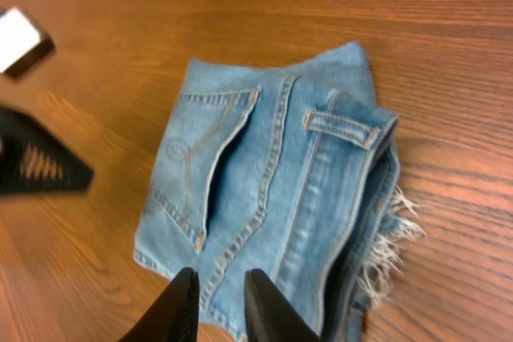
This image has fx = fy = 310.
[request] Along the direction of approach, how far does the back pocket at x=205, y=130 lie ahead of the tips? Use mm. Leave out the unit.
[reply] 217
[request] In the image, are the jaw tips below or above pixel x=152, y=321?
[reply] above
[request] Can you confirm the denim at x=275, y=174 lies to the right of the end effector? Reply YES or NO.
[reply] YES
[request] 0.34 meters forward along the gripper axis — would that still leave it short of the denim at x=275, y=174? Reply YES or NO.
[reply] NO
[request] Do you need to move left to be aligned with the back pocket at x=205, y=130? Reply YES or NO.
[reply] YES
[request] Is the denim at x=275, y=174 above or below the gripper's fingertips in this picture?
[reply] above
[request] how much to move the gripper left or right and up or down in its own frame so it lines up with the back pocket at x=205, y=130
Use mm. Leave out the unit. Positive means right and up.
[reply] -16, -20
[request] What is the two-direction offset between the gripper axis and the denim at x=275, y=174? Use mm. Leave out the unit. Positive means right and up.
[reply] 42, -33
